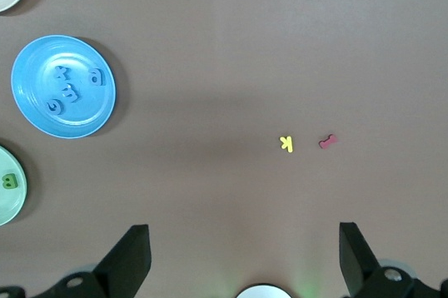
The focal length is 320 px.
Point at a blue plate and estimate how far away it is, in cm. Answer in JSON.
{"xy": [61, 77], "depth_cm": 61.9}
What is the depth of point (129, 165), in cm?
66.4
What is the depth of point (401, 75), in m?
0.615
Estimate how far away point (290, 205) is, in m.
0.675
